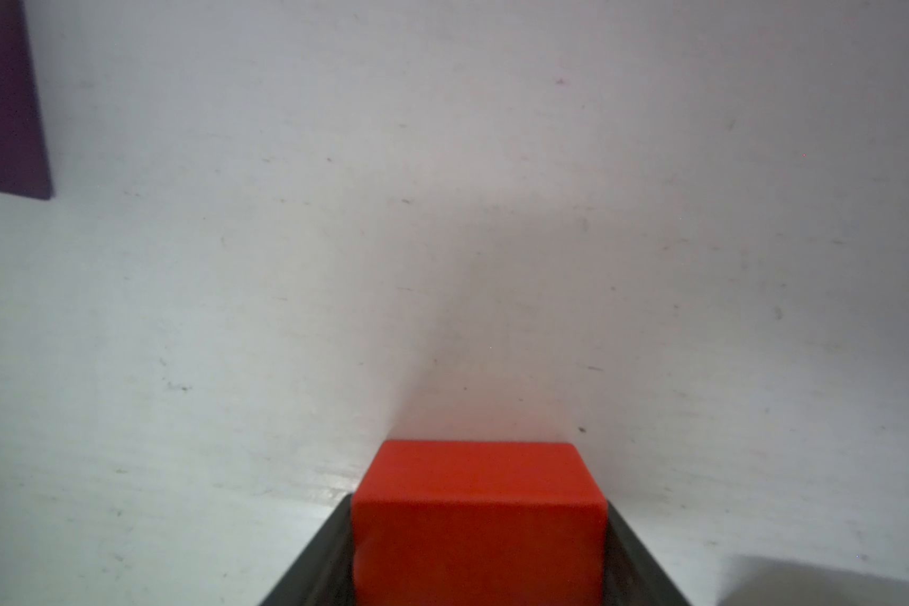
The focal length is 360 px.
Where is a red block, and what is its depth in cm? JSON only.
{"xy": [478, 521], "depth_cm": 8.0}
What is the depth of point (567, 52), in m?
0.100
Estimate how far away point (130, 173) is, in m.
0.100
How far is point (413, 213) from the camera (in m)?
0.103
